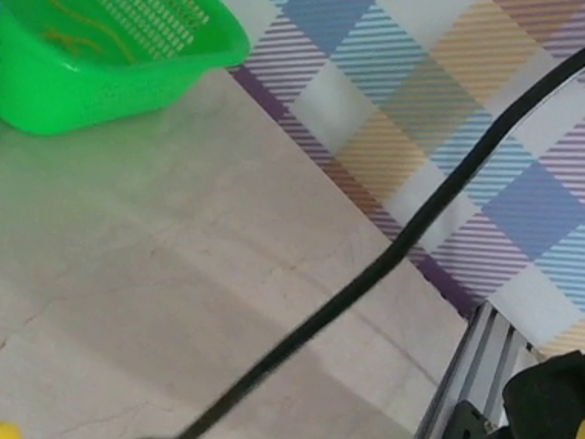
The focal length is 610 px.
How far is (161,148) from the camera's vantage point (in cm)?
54.5

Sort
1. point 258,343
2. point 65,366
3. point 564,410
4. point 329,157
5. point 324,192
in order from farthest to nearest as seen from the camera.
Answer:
point 329,157 → point 324,192 → point 258,343 → point 564,410 → point 65,366

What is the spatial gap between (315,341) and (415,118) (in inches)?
13.54

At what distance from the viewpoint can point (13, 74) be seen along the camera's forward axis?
395 mm

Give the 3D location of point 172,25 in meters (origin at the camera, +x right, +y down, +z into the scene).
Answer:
(-0.117, -0.189, 0.589)

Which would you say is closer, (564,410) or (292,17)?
(564,410)

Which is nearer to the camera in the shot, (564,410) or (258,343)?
(564,410)

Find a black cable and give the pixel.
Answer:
(424, 224)

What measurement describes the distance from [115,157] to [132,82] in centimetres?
8.0

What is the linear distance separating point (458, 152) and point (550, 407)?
0.380 meters

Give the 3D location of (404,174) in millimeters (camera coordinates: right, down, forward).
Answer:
(139, -56, 751)

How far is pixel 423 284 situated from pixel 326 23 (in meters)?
0.336

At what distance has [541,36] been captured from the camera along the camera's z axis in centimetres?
64.3

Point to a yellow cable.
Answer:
(86,20)

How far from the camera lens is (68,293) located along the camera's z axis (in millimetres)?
379

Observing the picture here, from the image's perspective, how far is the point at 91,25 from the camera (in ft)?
1.940

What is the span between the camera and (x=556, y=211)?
2.249 feet

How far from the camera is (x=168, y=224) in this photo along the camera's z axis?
0.480m

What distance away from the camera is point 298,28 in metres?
0.758
